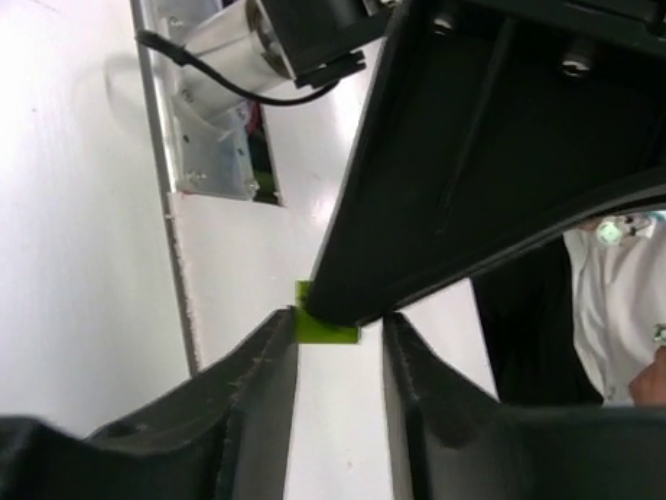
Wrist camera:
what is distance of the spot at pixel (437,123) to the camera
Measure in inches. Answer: 5.0 in from the camera.
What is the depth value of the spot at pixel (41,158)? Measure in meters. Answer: It's 0.330 m away.
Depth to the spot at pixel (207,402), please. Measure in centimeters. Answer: The depth is 8.7 cm.
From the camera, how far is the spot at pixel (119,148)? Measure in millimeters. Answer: I'd estimate 379 mm.
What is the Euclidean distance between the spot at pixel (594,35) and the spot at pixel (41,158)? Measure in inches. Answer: Close to 12.3 in.
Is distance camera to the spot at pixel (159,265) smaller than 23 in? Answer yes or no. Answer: Yes.
